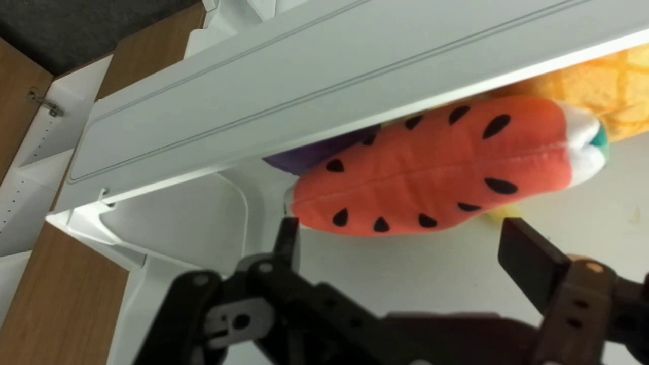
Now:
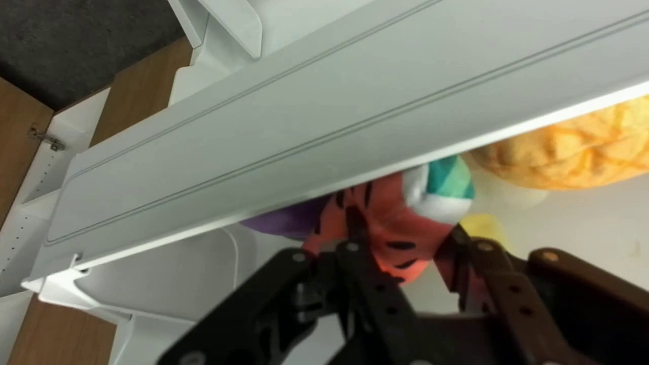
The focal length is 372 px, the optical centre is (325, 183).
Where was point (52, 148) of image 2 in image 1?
[51, 113]
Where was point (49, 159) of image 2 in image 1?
[48, 125]
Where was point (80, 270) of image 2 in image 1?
[107, 204]
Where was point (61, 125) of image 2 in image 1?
[60, 91]
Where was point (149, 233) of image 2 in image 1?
[178, 168]
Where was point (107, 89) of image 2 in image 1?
[109, 56]
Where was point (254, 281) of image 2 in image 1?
on the gripper
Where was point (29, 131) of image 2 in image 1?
[28, 95]
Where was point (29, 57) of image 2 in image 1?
[29, 19]
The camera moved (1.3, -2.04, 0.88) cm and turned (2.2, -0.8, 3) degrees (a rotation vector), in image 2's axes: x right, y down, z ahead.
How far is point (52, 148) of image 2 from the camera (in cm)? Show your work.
Match in image 1: (51, 113)
Lens distortion: small
Without the rotation = (51, 113) rotated by (-2.2, 0.8, -3) degrees = (58, 142)
Shift in x = 58 - 52 = 6 px, too small to triangulate
Depth ~ 135.3 cm
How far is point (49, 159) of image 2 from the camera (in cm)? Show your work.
Match in image 1: (48, 125)
Lens distortion: small
Without the rotation = (48, 125) rotated by (-2.2, 0.8, -3) degrees = (55, 154)
Shift in x = 55 - 49 = 6 px, too small to triangulate
Depth ~ 134.1 cm
